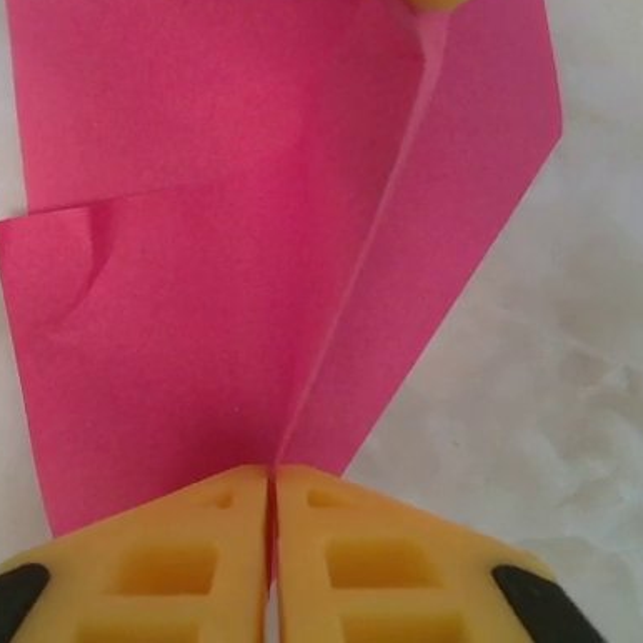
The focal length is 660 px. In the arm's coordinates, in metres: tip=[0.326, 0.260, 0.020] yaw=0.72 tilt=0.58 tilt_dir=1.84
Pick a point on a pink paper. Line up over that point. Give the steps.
Pink paper: at (279, 160)
Going straight down, the gripper lands at: (255, 477)
Offset right in the picture: about 0.003 m
Offset up in the picture: about 0.051 m
Picture right, in the arm's axes = (cos(yaw), sin(yaw)) = (cos(0.72), sin(0.72)) = (0.752, 0.659)
Picture up, in the arm's axes = (-sin(yaw), cos(yaw)) = (-0.659, 0.752)
Move = offset right * picture right + offset up * picture up = 0.003 * (0.752, 0.659) + 0.051 * (-0.659, 0.752) = (-0.031, 0.040) m
Goal = tip + move = (0.326, 0.260) + (-0.031, 0.040) = (0.295, 0.300) m
Length of the move = sqrt((-0.031)^2 + 0.040^2) = 0.051 m
Already lined up (within 0.02 m)? 0.051 >= 0.02, so no
